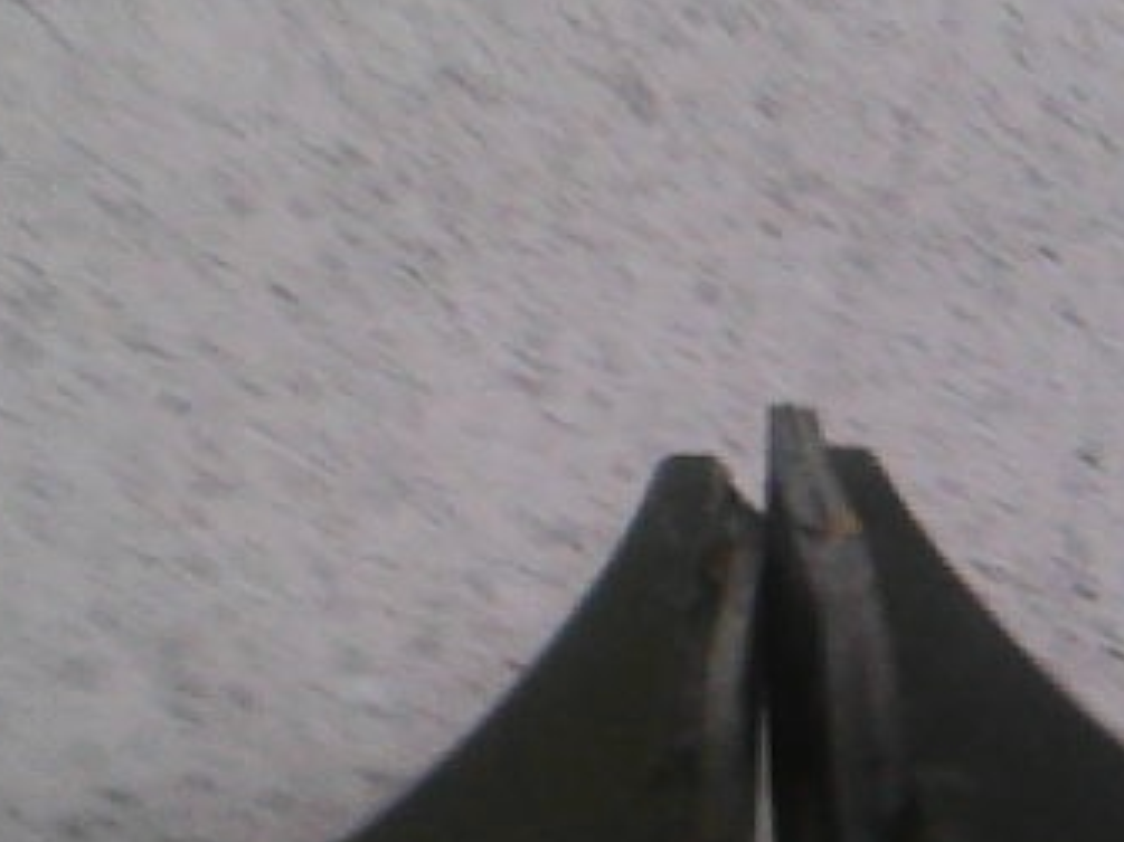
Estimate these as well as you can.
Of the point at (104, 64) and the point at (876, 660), the point at (876, 660) is higher.
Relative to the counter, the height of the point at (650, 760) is 11.8 centimeters.
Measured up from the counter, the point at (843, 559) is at 10.2 centimeters.
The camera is 19.4 centimeters above the counter.
